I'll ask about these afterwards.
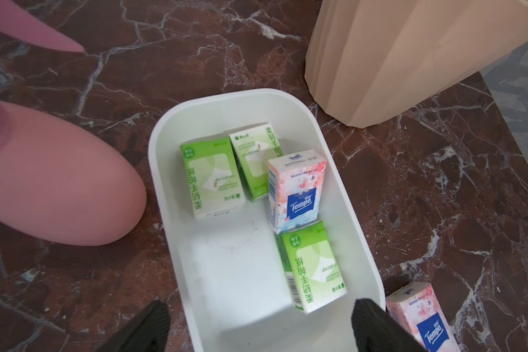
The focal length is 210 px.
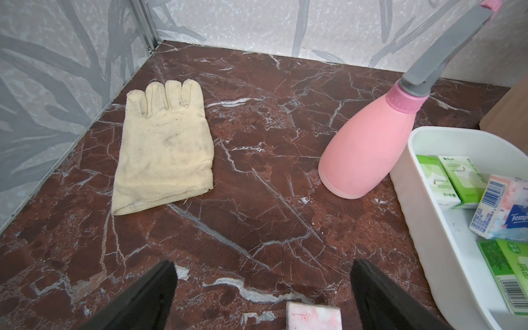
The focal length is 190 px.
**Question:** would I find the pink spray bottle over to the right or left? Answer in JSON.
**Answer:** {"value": "right"}

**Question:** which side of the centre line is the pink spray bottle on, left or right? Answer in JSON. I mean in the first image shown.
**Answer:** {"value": "left"}

